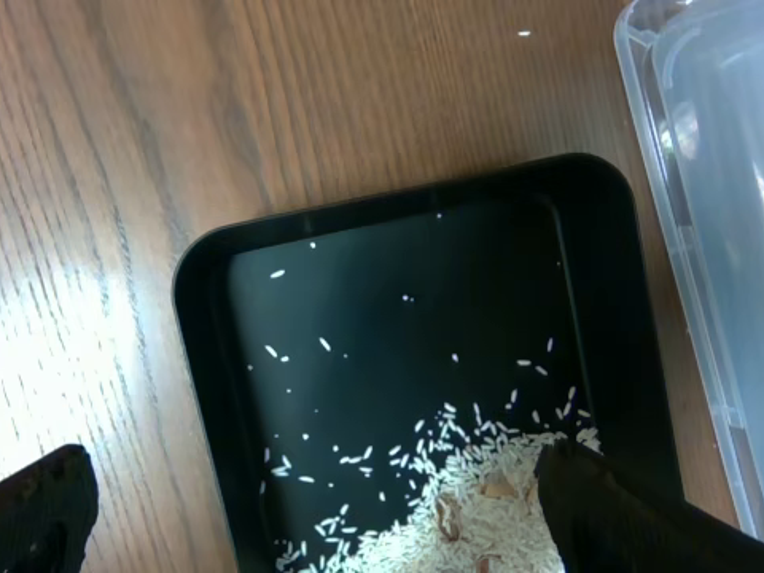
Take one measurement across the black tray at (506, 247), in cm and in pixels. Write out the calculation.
Real size ≈ 19.0 cm
Opposite edges: (199, 402), (652, 320)
Apparent size = √((652 - 199)² + (402 - 320)²) = 460 px
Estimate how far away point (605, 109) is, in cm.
24.9
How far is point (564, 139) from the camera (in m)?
0.25
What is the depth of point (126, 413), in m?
0.24
